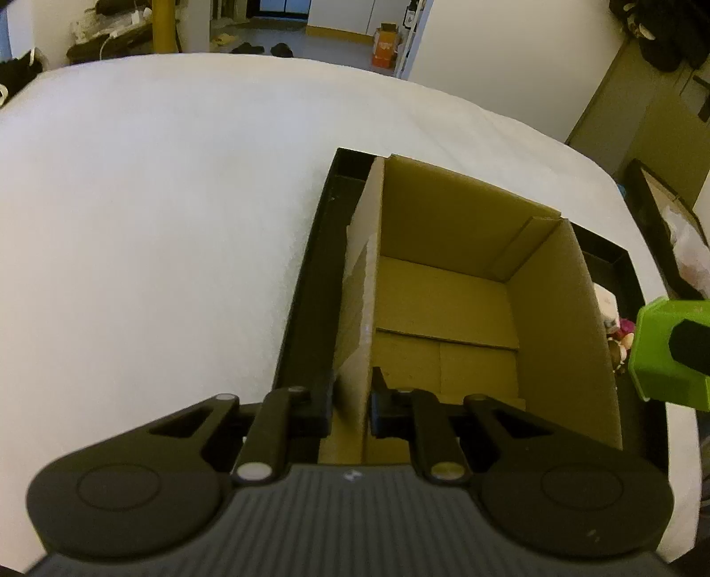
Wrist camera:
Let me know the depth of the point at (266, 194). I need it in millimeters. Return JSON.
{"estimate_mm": 299}
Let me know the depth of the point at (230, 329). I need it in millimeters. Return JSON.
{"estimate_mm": 220}
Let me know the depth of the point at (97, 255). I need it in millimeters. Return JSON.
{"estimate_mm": 227}
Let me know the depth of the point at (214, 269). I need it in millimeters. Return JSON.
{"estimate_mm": 244}
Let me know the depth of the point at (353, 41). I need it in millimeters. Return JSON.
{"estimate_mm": 1948}
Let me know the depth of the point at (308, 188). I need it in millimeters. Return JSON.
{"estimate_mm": 313}
